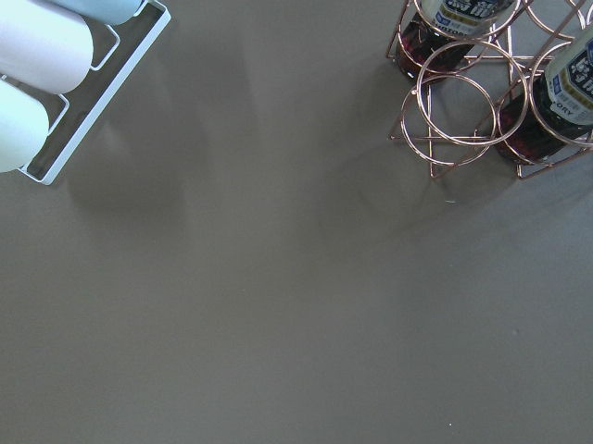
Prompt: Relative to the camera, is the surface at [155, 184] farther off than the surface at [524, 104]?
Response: yes

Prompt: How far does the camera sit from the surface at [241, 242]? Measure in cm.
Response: 43.3

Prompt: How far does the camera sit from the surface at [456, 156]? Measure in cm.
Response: 44.2

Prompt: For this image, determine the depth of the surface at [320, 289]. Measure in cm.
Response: 42.5

